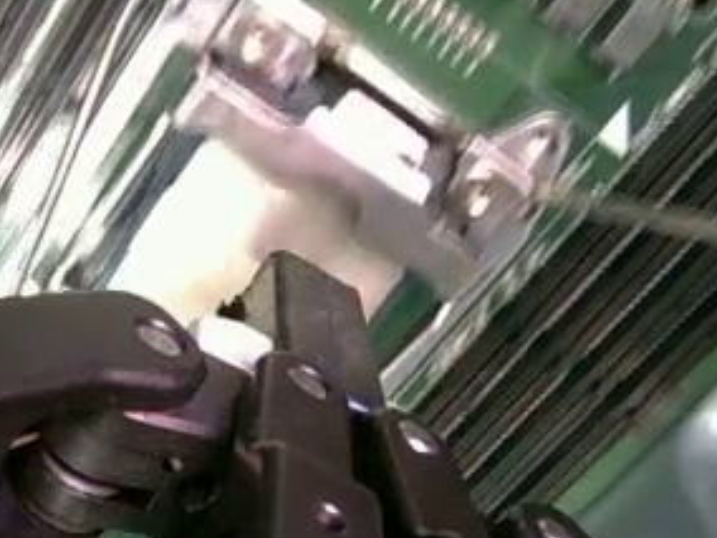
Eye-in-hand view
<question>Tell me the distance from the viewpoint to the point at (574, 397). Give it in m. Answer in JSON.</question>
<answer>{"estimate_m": 0.204}</answer>
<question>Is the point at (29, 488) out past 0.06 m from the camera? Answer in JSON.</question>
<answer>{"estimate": true}</answer>
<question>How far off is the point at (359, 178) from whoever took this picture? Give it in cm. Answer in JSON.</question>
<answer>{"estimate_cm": 17.3}</answer>
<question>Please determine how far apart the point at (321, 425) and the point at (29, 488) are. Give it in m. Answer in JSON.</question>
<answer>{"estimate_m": 0.035}</answer>
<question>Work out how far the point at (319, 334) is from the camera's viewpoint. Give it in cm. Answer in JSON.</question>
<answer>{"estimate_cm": 15.1}</answer>
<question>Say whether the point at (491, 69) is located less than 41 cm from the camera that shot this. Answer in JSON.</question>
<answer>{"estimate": true}</answer>
